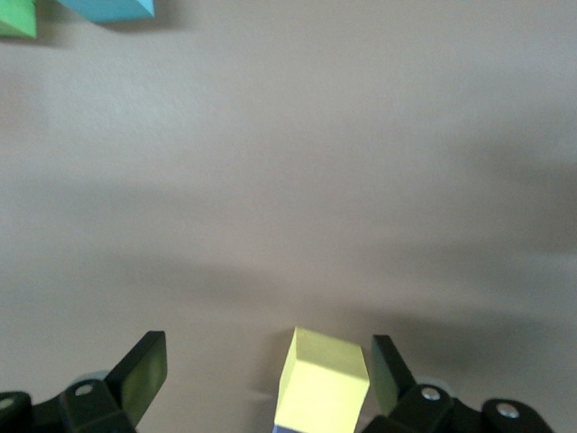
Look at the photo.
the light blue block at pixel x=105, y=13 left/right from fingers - 148 millimetres to the left.
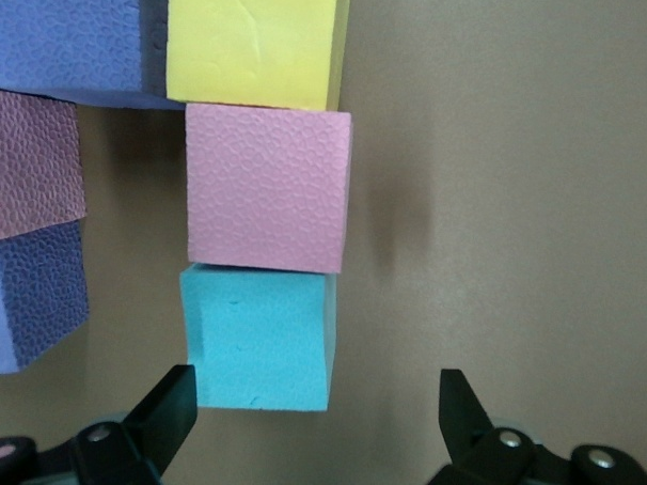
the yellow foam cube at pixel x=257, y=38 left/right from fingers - 20 millimetres to the left.
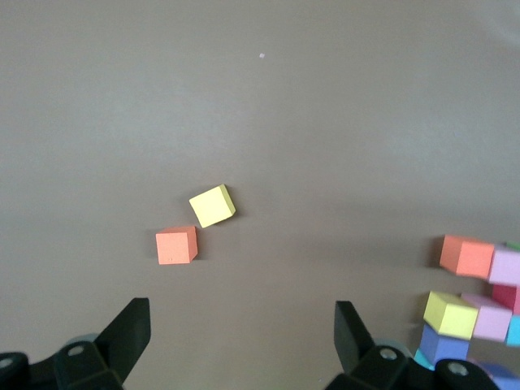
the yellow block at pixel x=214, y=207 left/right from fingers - 79 millimetres to the left.
